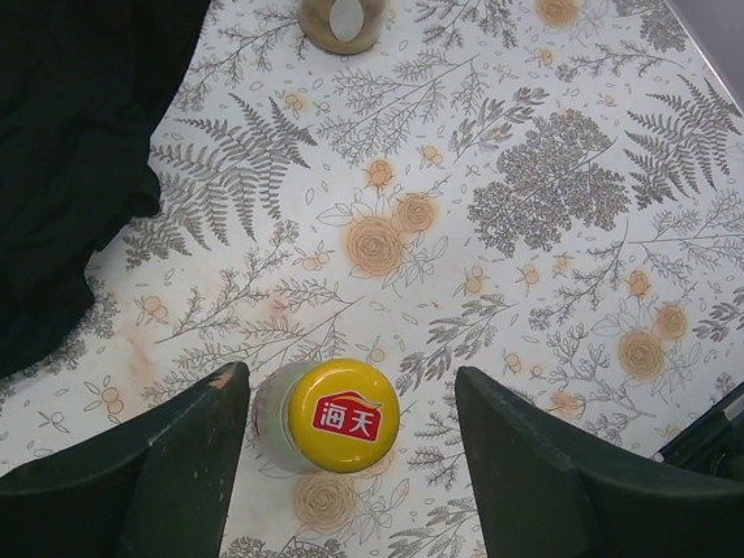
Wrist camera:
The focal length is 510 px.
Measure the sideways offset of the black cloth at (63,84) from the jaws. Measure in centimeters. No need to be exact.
16 cm to the left

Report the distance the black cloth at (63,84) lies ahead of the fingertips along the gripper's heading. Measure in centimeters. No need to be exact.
~20 cm

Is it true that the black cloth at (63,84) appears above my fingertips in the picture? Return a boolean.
true

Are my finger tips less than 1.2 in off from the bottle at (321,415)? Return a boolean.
true

